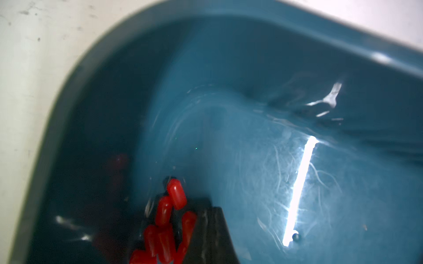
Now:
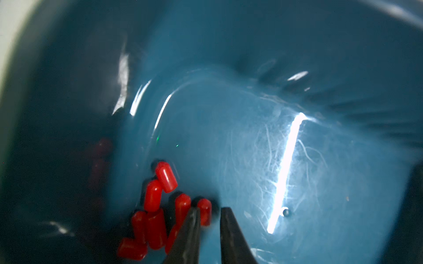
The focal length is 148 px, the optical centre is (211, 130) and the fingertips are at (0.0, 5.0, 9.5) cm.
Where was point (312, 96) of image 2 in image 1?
[323, 122]
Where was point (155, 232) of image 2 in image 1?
[164, 247]
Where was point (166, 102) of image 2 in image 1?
[179, 123]
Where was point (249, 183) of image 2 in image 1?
[257, 205]
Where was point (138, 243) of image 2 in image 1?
[149, 256]
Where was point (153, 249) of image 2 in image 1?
[162, 263]
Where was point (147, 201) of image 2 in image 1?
[158, 216]
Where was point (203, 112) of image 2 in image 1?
[212, 135]
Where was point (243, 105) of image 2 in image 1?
[252, 126]
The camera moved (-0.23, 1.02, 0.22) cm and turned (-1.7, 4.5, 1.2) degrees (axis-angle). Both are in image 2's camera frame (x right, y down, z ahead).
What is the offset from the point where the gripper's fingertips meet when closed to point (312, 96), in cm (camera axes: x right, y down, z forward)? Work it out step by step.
In image 1: (323, 122)
Lens distortion: small, but non-square pixels can throw off triangulation
Depth by eye ~ 9.0 cm
Right of the camera ~ 6.2 cm
Down from the camera ~ -1.9 cm
Offset = (right, down, depth) - fingertips = (6.2, -1.9, 9.0) - (0.0, 5.0, 9.5) = (6.2, -6.9, -0.5) cm
Between the fingers? no
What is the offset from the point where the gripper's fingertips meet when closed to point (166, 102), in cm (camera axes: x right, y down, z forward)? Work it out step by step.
In image 1: (179, 123)
Lens distortion: small
Corrected for the turn = (179, 123) rotated by (1.7, -4.5, -1.2) degrees = (166, 119)
Parallax in y = 119 - 102 = 17 px
Pixels from centre = 119 - 130 = -11 px
Depth = (focal length * move down - pixels from centre * move ahead) / parallax = (148 * 1.02 - (-11) * 0.22) / 17 = (150.96 - (-2.42)) / 17 = 153.38 / 17 = 9.0 cm
Right of the camera = (x - centre x) * depth / focal length = (166 - 211) * 9.0 / 148 = -2.7 cm
Down from the camera = (y - centre y) * depth / focal length = (102 - 130) * 9.0 / 148 = -1.7 cm
Offset = (right, down, depth) - fingertips = (-2.7, -1.7, 9.0) - (0.0, 5.0, 9.5) = (-2.7, -6.7, -0.5) cm
Between the fingers? no
